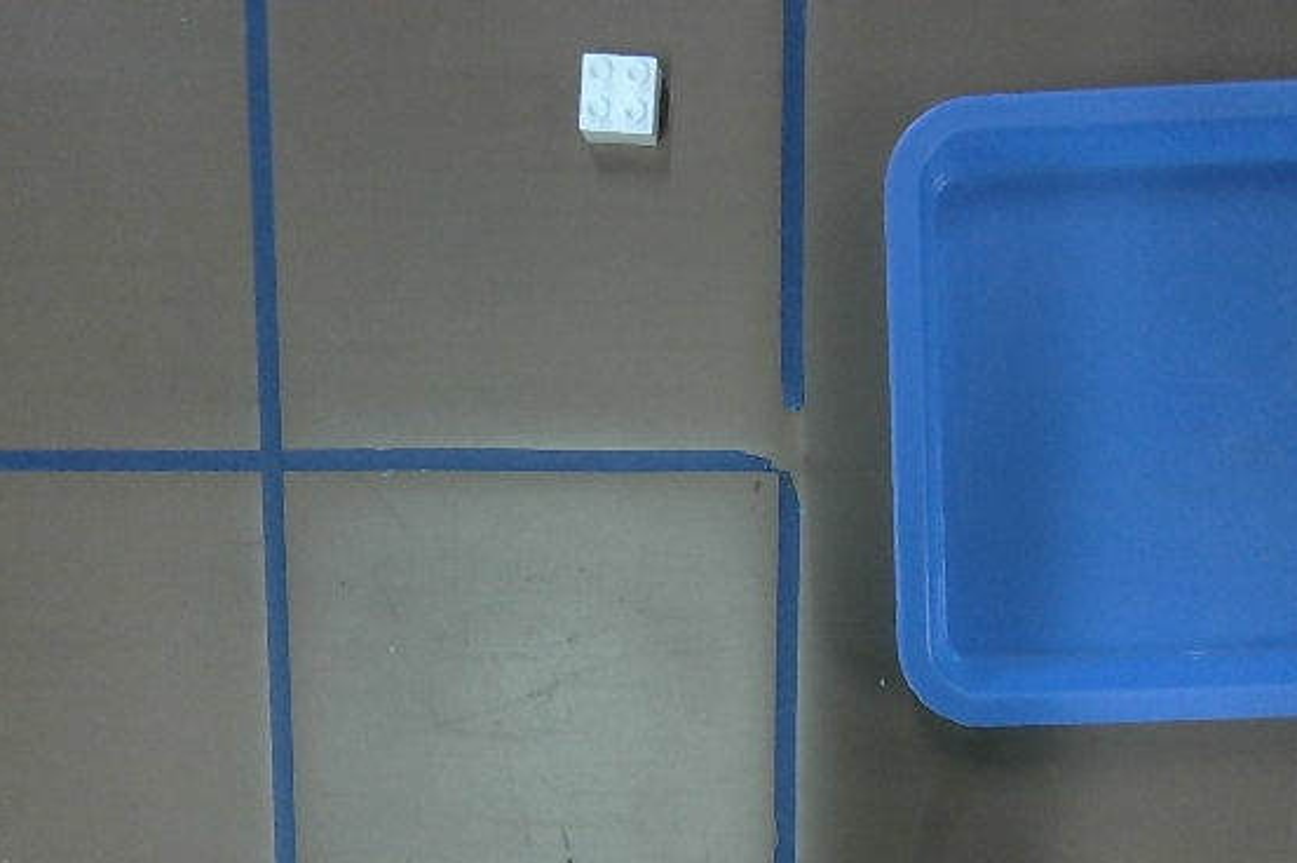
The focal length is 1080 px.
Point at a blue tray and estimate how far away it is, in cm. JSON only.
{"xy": [1194, 310], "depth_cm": 48.0}
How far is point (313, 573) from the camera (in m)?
0.508
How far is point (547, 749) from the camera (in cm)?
51.3
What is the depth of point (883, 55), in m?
0.474
